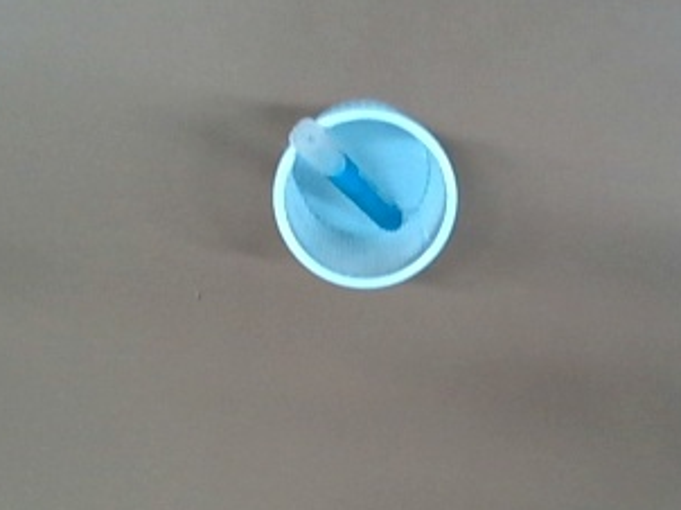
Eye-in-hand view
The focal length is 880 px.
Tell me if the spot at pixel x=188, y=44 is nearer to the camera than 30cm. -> No
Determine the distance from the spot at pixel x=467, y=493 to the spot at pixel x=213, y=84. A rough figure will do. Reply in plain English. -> Straight line: 31cm.
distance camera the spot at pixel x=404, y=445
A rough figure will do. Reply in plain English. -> About 57cm.
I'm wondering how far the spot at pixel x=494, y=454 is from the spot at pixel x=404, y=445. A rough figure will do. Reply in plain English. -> ~6cm
